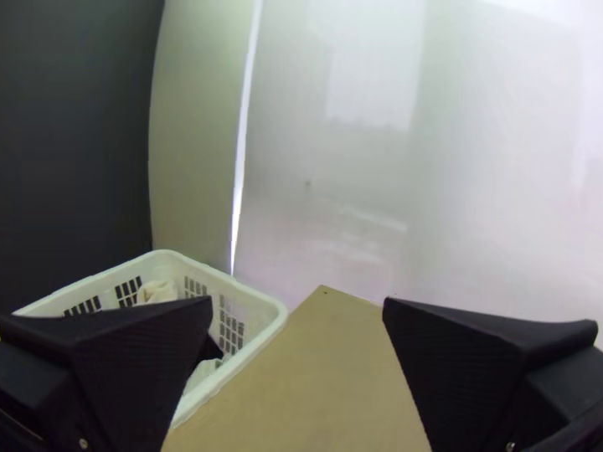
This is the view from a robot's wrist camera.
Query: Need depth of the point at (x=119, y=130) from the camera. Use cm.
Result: 94.7 cm
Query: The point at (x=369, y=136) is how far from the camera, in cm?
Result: 63.7 cm
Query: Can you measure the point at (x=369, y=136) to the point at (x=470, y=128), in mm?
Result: 235 mm
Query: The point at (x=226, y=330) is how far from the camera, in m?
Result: 0.618 m
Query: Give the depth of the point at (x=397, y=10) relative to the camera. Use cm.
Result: 51.1 cm
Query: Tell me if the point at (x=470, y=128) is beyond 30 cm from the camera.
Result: yes
